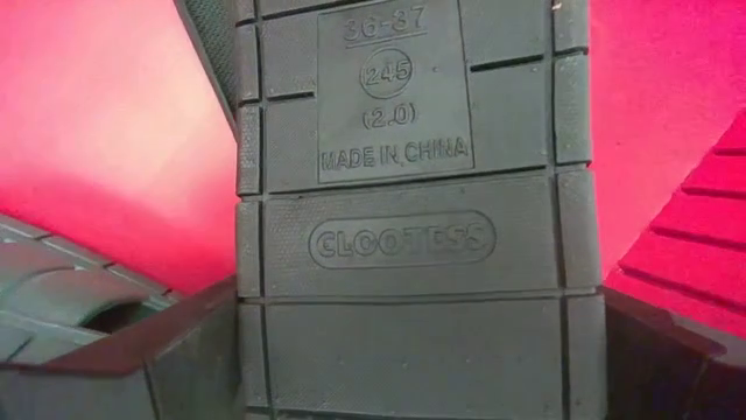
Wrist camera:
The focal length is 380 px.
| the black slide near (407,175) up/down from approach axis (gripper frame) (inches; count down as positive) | -1.4 |
